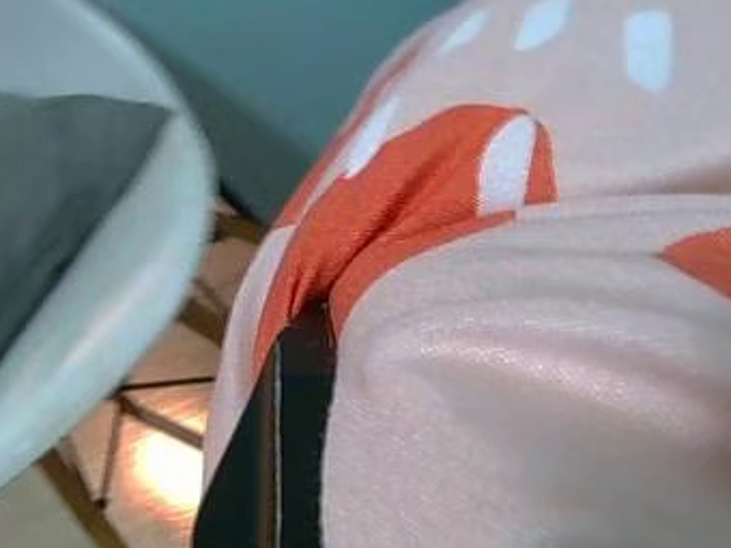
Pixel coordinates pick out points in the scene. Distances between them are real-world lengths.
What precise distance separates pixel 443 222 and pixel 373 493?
45 mm

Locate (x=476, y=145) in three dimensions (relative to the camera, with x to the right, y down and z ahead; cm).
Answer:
(1.4, -1.7, 11.5)

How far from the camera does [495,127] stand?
11.7cm

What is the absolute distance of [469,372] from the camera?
7.3cm

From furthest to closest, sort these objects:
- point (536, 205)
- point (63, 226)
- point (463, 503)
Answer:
point (63, 226)
point (536, 205)
point (463, 503)

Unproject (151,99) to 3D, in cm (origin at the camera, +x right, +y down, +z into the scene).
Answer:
(-18.2, -14.8, 72.2)

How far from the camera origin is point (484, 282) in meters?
0.082

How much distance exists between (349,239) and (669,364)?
4.4cm

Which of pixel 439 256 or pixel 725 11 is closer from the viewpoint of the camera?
pixel 439 256

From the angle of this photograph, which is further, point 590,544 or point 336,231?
point 336,231

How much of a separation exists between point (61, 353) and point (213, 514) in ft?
1.929

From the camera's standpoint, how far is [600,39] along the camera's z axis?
0.416 feet

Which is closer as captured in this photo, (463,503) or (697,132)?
(463,503)

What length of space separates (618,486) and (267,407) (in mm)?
30

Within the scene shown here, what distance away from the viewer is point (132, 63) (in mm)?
741

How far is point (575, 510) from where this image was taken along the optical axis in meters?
0.073

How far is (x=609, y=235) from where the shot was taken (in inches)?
3.58

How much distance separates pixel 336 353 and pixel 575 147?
0.157ft

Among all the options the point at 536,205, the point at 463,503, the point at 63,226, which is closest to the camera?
the point at 463,503

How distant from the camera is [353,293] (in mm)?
96

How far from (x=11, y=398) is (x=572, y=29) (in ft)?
1.959

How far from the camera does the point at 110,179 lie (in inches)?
27.42

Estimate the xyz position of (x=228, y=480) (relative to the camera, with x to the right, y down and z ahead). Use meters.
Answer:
(-0.012, 0.018, 0.075)
